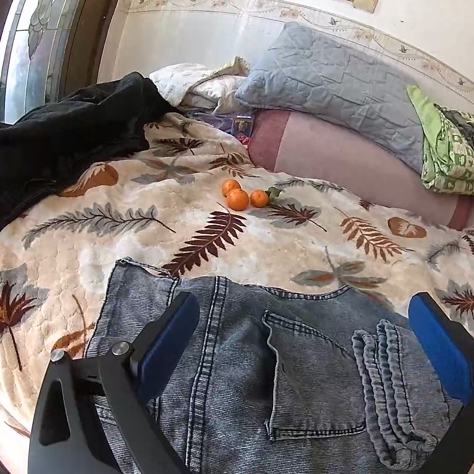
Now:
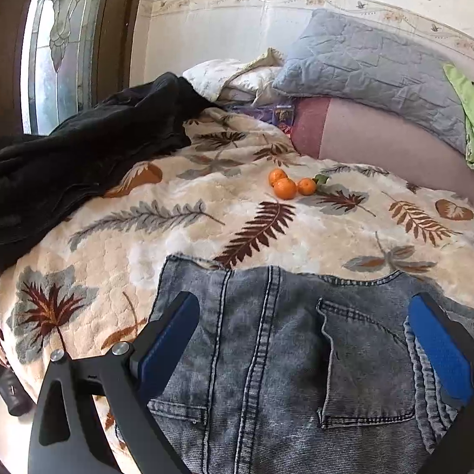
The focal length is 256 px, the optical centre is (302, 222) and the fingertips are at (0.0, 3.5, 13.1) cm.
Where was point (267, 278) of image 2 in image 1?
[213, 288]
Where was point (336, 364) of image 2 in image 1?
[282, 376]
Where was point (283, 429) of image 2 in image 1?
[231, 441]
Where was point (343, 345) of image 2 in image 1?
[289, 357]
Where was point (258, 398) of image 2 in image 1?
[205, 409]
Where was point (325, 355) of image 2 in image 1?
[271, 368]
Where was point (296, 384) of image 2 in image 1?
[242, 395]
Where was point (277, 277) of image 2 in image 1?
[223, 287]
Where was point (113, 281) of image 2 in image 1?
[63, 283]
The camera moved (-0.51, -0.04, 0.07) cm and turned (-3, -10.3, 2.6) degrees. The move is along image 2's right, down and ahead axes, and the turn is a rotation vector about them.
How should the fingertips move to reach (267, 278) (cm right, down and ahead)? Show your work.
Match in image 1: (213, 288)
Lens distortion: small
Corrected for the turn = (213, 288) rotated by (3, 10.3, -2.6) degrees = (265, 274)
Disparity in y = 274 - 278 = -4 px, too small to triangulate
Estimated depth ≈ 22.2 cm
Right of the camera ≈ -3.1 cm
Down from the camera ≈ 5.0 cm
Offset = (right, down, depth) - fingertips = (-3.1, 5.0, 22.2) - (0.0, 3.5, 13.1) = (-3.1, 1.5, 9.1) cm
Between the fingers? no
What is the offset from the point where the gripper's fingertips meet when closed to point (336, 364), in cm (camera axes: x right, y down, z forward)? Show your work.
Match in image 1: (282, 376)
Lens distortion: too large to triangulate
Estimated depth ≈ 17.0 cm
Right of the camera ≈ 2.5 cm
Down from the camera ≈ 10.7 cm
Offset = (right, down, depth) - fingertips = (2.5, 10.7, 17.0) - (0.0, 3.5, 13.1) = (2.5, 7.2, 3.9) cm
Between the fingers? no
